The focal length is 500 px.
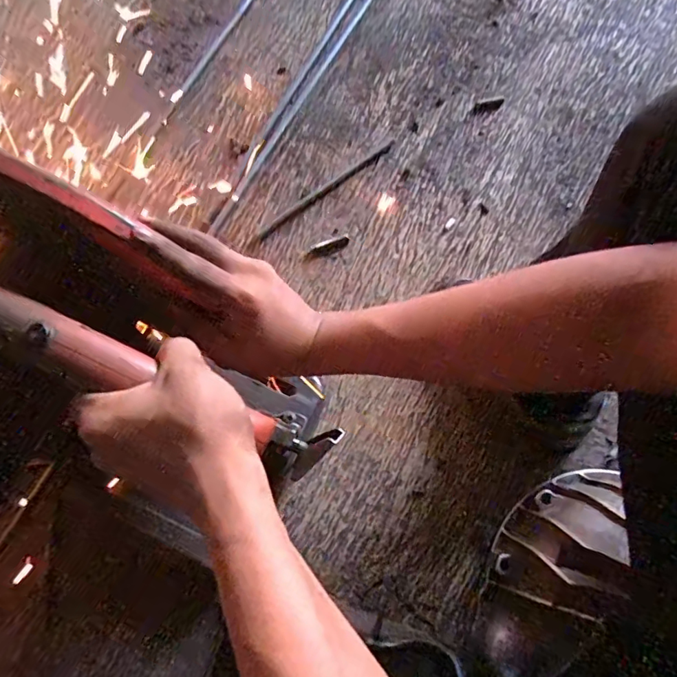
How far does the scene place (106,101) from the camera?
0.817m

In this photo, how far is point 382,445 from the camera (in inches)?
26.93

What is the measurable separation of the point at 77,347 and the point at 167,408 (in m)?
0.070

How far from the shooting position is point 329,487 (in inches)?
26.11

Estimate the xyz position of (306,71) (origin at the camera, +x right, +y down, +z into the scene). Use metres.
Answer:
(-0.055, -0.458, 0.855)

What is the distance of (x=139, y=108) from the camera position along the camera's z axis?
2.715 ft

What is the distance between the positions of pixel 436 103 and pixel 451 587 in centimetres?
75.2

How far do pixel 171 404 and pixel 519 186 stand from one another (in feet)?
2.381

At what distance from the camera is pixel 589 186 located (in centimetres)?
80.3

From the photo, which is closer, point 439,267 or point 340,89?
point 439,267

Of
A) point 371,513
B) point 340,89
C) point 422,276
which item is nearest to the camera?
point 371,513

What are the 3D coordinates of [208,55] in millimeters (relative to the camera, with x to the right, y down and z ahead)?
(-227, -492, 867)

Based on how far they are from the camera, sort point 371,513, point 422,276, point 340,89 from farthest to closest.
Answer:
point 340,89 > point 422,276 > point 371,513

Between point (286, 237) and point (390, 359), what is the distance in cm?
45.3

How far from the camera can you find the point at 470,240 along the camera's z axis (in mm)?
777

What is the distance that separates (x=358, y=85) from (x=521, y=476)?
0.675m

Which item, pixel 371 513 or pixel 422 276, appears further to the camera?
pixel 422 276

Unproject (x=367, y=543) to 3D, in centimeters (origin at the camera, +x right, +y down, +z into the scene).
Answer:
(3.8, 26.7, 64.9)

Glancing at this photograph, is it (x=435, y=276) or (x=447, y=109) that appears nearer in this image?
(x=435, y=276)

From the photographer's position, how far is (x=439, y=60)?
876 mm

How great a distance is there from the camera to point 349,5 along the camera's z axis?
0.908m

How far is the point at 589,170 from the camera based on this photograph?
32.16 inches

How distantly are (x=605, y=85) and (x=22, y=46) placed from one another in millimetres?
1009
